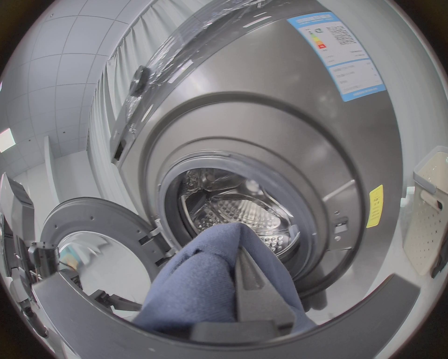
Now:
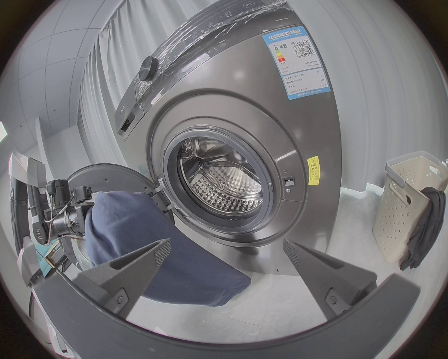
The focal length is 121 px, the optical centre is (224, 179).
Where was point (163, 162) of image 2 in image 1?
[159, 199]
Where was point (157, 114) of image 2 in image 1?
[149, 136]
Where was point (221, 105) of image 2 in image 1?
[237, 117]
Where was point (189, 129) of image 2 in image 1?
[190, 156]
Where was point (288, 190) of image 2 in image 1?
[337, 238]
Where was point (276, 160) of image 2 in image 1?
[324, 199]
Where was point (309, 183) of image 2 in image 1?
[367, 225]
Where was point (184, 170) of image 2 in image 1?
[188, 208]
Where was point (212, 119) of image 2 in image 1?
[223, 140]
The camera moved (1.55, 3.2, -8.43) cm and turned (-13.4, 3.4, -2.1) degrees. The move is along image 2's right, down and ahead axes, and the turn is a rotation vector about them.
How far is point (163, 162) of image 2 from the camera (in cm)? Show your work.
Match in image 1: (159, 199)
Lens distortion: too large to triangulate
Depth by eye: about 32.5 cm
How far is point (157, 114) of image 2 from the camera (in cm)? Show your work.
Match in image 1: (149, 136)
Lens distortion: too large to triangulate
Depth by eye: about 24.7 cm
